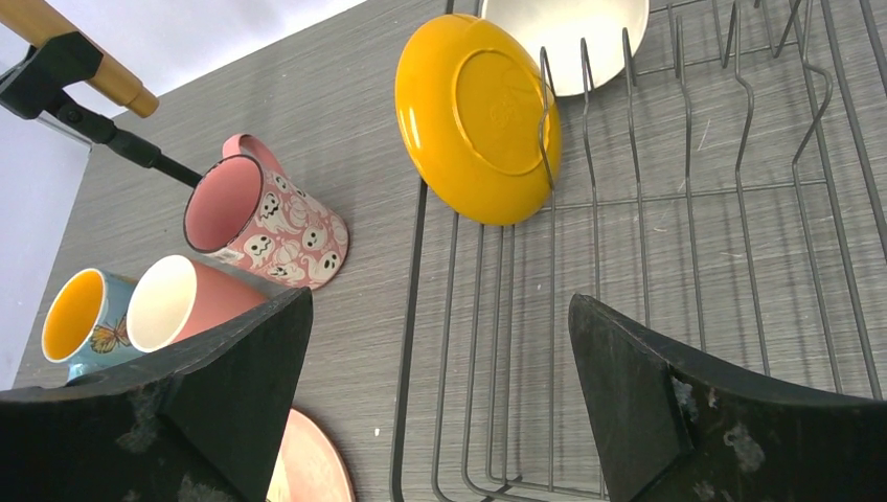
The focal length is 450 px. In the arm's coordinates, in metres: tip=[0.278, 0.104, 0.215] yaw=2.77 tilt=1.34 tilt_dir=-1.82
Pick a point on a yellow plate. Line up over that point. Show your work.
Yellow plate: at (467, 83)
Going straight down, the gripper lands at: (568, 384)
Error right in the image ~ -0.019 m
Error up in the image ~ 0.171 m
Image right, in the arm's axes = (cos(yaw), sin(yaw)) = (cos(2.77), sin(2.77)) = (-0.932, 0.363)
Image up, in the arm's axes = (-sin(yaw), cos(yaw)) = (-0.363, -0.932)
Move = error right * image right + error up * image up = -0.019 * (-0.932, 0.363) + 0.171 * (-0.363, -0.932) = (-0.044, -0.166) m
New position = tip + move = (0.278, 0.104) + (-0.044, -0.166) = (0.234, -0.062) m
Length of the move = sqrt((-0.044)**2 + (-0.166)**2) = 0.172 m
Lined up before the move (within 0.02 m)? 0.172 >= 0.02, so no
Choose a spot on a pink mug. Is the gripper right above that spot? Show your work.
Pink mug: at (259, 225)
Going straight down, the gripper lands at: (568, 384)
Error right in the image ~ -0.196 m
Error up in the image ~ 0.112 m
Image right, in the arm's axes = (cos(yaw), sin(yaw)) = (cos(2.77), sin(2.77)) = (-0.932, 0.363)
Image up, in the arm's axes = (-sin(yaw), cos(yaw)) = (-0.363, -0.932)
Move = error right * image right + error up * image up = -0.196 * (-0.932, 0.363) + 0.112 * (-0.363, -0.932) = (0.142, -0.176) m
New position = tip + move = (0.278, 0.104) + (0.142, -0.176) = (0.420, -0.072) m
Length of the move = sqrt(0.142**2 + (-0.176)**2) = 0.226 m
Lined up (within 0.02 m)? 0.226 >= 0.02, so no
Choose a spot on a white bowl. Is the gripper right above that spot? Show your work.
White bowl: at (549, 25)
Going straight down, the gripper lands at: (568, 384)
Error right in the image ~ 0.026 m (measured in the arm's xy plane; from this camera angle, the point appears left of the landing spot)
Error up in the image ~ 0.273 m
Image right, in the arm's axes = (cos(yaw), sin(yaw)) = (cos(2.77), sin(2.77)) = (-0.932, 0.363)
Image up, in the arm's axes = (-sin(yaw), cos(yaw)) = (-0.363, -0.932)
Move = error right * image right + error up * image up = 0.026 * (-0.932, 0.363) + 0.273 * (-0.363, -0.932) = (-0.123, -0.245) m
New position = tip + move = (0.278, 0.104) + (-0.123, -0.245) = (0.155, -0.141) m
Length of the move = sqrt((-0.123)**2 + (-0.245)**2) = 0.274 m
Lined up (within 0.02 m)? 0.274 >= 0.02, so no
